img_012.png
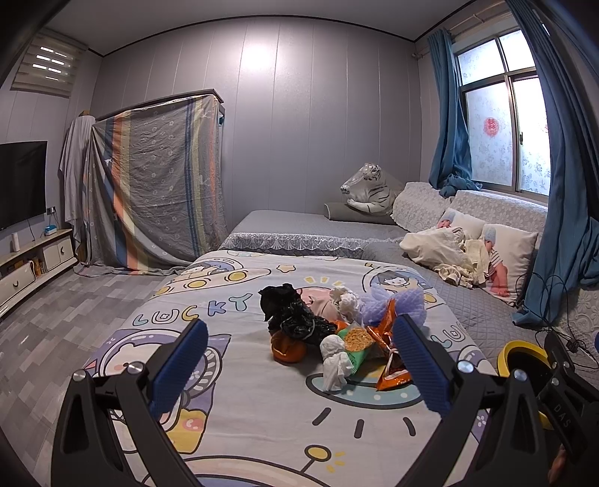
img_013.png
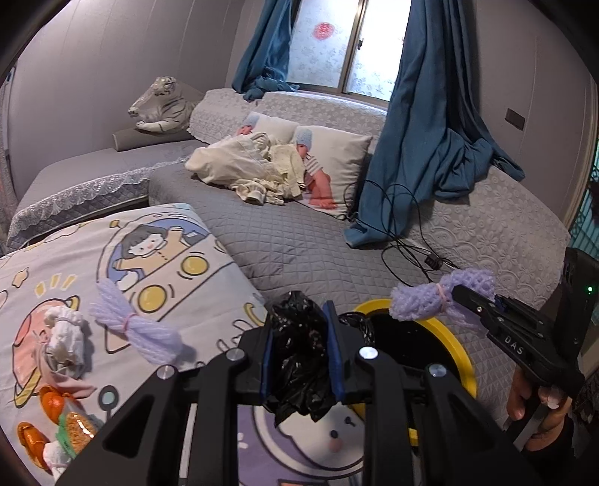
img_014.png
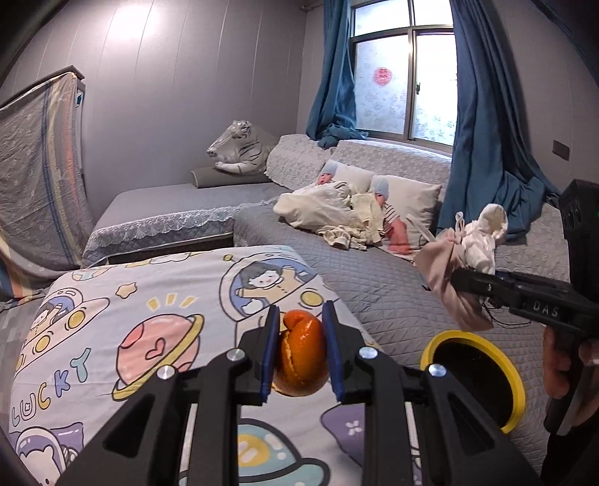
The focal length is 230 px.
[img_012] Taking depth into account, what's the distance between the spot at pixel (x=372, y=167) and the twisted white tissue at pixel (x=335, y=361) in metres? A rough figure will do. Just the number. 2.11
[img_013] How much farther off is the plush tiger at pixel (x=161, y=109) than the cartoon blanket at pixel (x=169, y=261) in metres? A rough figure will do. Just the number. 1.05
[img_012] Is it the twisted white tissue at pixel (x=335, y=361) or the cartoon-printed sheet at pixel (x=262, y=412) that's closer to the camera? cartoon-printed sheet
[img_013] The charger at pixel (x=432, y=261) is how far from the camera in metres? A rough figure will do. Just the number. 0.76
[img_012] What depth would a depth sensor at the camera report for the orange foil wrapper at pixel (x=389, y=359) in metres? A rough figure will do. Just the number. 0.29
